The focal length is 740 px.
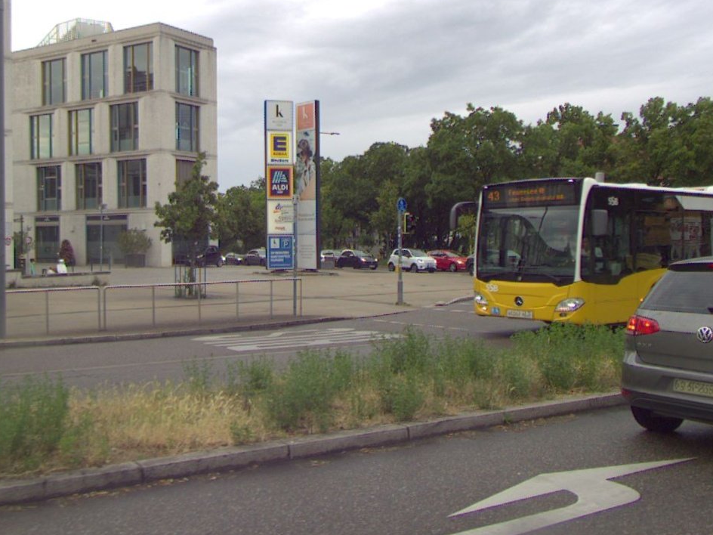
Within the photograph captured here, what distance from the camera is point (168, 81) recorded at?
167 ft

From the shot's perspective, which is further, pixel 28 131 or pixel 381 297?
pixel 28 131

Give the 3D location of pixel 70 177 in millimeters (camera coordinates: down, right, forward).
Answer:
(-6501, -21541, 53437)

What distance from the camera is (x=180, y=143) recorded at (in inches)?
2054

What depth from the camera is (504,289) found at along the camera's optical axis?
15711 millimetres

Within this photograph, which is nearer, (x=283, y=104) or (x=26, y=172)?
(x=283, y=104)

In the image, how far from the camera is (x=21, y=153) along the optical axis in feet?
182

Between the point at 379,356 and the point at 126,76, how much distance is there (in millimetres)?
49060

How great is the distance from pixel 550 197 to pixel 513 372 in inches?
318

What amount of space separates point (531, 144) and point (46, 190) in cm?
4061

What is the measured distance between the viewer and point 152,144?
1974 inches

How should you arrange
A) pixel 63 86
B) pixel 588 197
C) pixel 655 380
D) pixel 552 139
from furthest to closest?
pixel 552 139 > pixel 63 86 > pixel 588 197 > pixel 655 380

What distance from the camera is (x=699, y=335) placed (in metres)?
5.61

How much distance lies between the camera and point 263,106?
4211 cm

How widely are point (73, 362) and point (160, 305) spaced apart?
847 centimetres

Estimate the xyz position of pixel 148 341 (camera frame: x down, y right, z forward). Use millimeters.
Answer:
(1287, -3732, 12981)

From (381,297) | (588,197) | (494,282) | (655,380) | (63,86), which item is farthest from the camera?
(63,86)

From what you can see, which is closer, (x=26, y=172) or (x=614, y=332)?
(x=614, y=332)

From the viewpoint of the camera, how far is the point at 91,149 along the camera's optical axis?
52.4m

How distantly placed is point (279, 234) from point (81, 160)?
20138mm

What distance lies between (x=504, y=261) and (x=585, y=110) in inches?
2650

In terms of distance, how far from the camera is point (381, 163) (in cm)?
7712

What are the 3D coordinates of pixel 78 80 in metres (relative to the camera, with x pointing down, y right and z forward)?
(-13.48, -20.82, 52.94)
